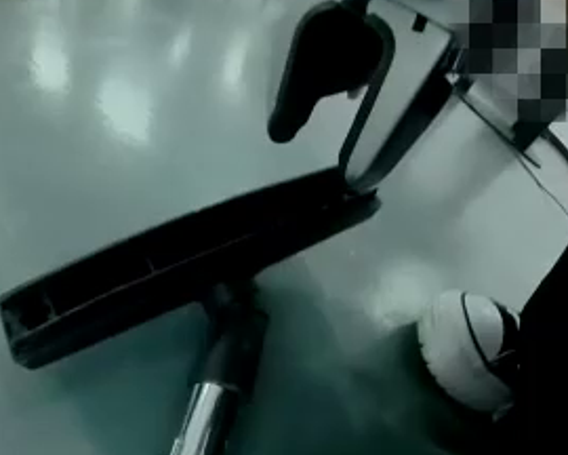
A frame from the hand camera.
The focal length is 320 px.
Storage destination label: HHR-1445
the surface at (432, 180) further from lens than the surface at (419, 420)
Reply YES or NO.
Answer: YES
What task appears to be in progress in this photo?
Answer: Handling a floor-cleaning attachment
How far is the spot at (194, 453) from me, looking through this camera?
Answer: 127 millimeters
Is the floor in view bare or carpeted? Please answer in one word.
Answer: Bare
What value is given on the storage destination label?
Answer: The storage destination label gives the value HHR-1445.
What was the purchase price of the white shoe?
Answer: The photo cannot show that
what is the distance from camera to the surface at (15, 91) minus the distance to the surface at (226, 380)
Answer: 210 millimeters
